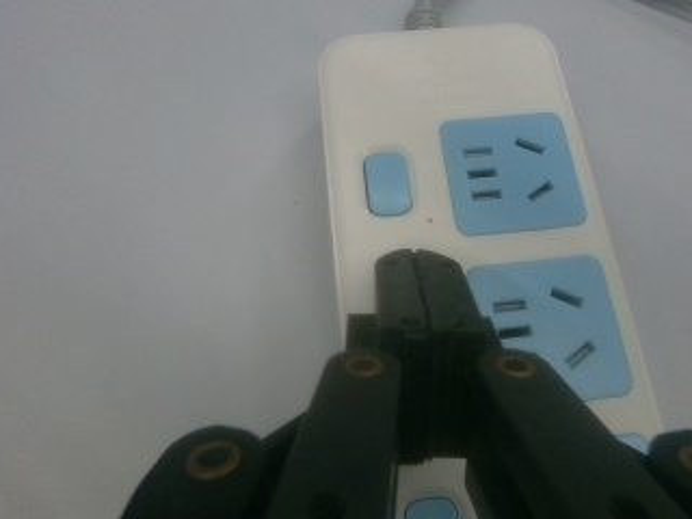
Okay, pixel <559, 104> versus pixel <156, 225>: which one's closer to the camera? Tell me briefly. The closer one is pixel <559, 104>.
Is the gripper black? Yes, it is black.
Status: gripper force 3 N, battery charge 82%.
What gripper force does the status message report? The status message reports a gripper force of 3 N.
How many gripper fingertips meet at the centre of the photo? Two fingertips.
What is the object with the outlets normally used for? It is normally used to supply electricity to several devices from a single wall outlet.
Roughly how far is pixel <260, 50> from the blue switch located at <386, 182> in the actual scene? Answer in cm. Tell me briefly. About 8.7cm apart.
